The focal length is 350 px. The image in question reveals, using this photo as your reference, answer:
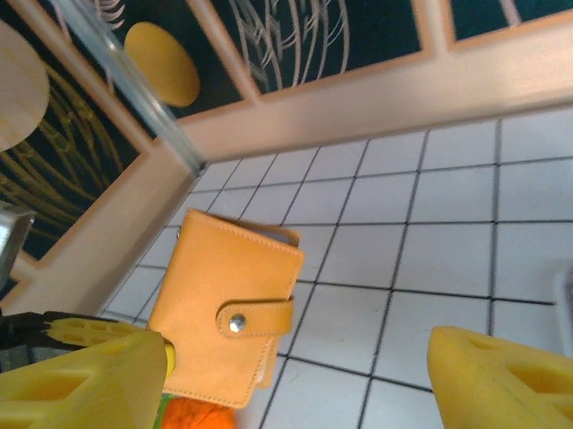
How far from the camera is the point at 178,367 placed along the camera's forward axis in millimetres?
200

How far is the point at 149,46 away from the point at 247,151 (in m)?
0.289

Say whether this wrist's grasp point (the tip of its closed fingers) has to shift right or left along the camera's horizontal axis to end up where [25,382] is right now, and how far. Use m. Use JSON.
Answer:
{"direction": "left", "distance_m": 0.052}

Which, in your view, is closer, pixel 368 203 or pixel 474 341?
pixel 474 341

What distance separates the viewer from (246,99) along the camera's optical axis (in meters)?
0.711

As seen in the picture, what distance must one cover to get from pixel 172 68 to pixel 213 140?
0.589 feet

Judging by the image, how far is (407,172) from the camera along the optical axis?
521mm

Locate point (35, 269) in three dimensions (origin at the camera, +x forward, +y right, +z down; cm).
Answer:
(62.2, -44.6, 9.1)

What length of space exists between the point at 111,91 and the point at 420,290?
2.371ft

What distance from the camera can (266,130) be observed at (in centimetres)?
74.8

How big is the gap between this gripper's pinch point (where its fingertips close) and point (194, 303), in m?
0.120

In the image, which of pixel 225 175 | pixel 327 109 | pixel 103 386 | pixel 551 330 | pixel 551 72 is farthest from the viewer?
pixel 225 175

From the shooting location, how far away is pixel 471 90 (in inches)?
20.92

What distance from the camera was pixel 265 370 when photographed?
0.222 metres

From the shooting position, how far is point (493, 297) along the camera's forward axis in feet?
1.128

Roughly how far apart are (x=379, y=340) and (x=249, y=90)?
0.528m

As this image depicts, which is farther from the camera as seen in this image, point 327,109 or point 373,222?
point 327,109

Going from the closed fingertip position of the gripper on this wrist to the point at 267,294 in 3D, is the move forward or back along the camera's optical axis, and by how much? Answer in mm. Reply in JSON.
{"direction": "forward", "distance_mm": 121}

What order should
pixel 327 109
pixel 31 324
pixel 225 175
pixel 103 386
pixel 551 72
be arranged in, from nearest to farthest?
pixel 103 386 → pixel 31 324 → pixel 551 72 → pixel 327 109 → pixel 225 175

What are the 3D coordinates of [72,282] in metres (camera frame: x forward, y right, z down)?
(0.670, -0.407, 0.124)

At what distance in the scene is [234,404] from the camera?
0.697 ft

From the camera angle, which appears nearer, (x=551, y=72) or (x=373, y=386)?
(x=373, y=386)

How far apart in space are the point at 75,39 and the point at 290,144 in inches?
18.54

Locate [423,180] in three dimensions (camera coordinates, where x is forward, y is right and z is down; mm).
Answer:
(495, 193, -52)

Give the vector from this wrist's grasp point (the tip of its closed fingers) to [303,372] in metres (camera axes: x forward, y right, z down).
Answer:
(0.286, 0.017, 0.131)

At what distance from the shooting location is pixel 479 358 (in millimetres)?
71

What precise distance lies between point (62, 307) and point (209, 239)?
61.0 cm
